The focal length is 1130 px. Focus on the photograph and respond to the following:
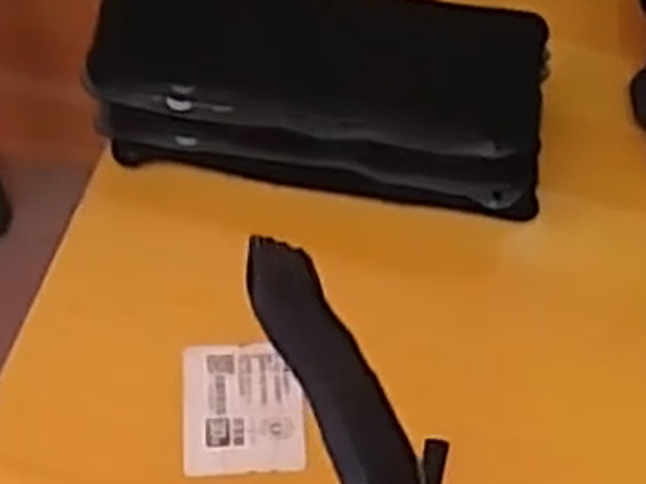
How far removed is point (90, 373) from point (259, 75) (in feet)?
0.519

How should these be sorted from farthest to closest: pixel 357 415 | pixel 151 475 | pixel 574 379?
pixel 574 379 > pixel 151 475 > pixel 357 415

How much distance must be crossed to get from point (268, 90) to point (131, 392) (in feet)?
0.505

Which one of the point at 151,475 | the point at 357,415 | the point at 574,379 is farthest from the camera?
the point at 574,379

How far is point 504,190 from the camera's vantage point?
0.518 m

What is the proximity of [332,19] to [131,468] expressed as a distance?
0.224 meters

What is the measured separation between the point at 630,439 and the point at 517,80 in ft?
0.554

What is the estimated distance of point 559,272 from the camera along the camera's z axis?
0.527 meters

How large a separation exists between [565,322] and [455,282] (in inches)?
2.07

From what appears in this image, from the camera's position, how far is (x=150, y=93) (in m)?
0.513

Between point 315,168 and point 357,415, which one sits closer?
point 357,415

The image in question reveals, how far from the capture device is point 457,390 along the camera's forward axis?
1.591ft

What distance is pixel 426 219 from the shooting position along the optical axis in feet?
1.759

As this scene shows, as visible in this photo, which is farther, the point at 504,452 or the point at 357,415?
the point at 504,452

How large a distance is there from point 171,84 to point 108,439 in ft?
0.542

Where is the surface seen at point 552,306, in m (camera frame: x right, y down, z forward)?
(0.105, 0.030, 0.517)

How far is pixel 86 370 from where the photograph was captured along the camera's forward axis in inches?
18.34

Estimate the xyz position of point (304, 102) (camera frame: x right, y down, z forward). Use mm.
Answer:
(-8, -64, 524)

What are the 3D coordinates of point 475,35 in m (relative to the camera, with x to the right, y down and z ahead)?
(0.070, -0.094, 0.525)

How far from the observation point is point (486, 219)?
529mm

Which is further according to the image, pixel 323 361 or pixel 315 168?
pixel 315 168

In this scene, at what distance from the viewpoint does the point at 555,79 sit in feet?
1.870

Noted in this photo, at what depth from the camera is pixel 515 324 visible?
511mm
